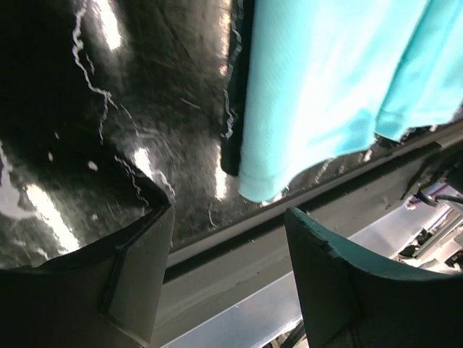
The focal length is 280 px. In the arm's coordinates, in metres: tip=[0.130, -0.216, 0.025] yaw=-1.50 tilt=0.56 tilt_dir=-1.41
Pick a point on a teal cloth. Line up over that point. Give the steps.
Teal cloth: at (338, 67)
Going straight down, the gripper lands at: (211, 189)
Gap right in the image ≈ 0.072 m
Gap up in the image ≈ 0.057 m
Image right, in the arm's axes = (cos(yaw), sin(yaw)) = (cos(-1.50), sin(-1.50)) = (0.071, -0.997)
Image up, in the arm's axes = (-sin(yaw), cos(yaw)) = (0.997, 0.071)
Move = gap right × image right + gap up × image up = 0.072 × (0.071, -0.997) + 0.057 × (0.997, 0.071) = (0.062, -0.068) m
New position = tip + move = (0.130, -0.216) + (0.062, -0.068) = (0.192, -0.284) m
Distance to move = √(0.062² + (-0.068)²) = 0.092 m
Lined up before moving (within 0.02 m)? 0.092 ≥ 0.02, so no
